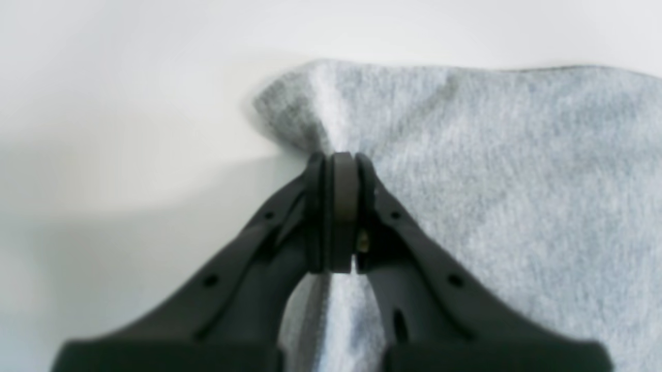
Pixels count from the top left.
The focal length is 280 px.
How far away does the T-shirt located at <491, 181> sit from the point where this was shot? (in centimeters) 11.7 centimeters.
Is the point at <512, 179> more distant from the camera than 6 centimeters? Yep.
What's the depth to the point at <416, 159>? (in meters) 0.114 meters.
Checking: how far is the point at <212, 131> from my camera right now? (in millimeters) 121 millimeters.
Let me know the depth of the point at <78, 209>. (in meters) 0.118 meters.
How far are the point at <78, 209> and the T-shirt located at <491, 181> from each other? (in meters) 0.175 meters.
